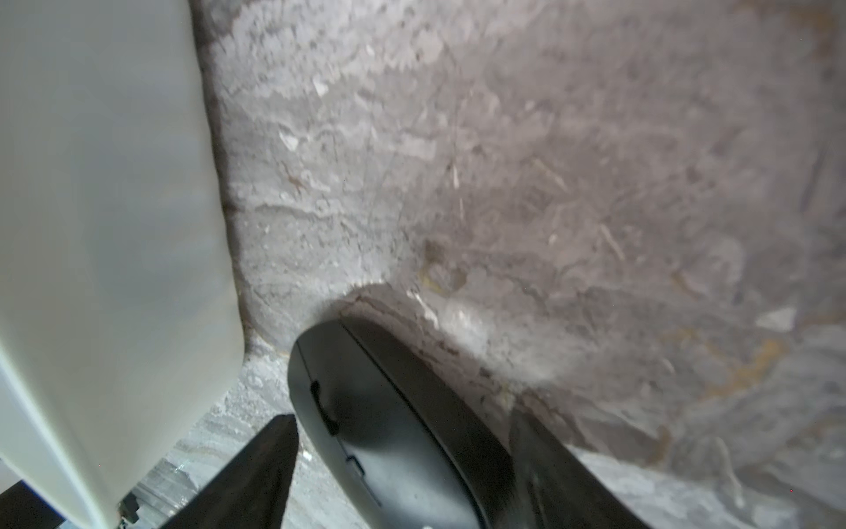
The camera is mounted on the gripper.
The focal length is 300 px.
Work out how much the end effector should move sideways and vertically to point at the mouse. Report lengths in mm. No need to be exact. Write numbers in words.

right: three millimetres, down: one millimetre

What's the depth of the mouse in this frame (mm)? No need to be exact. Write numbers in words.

eighty-seven millimetres

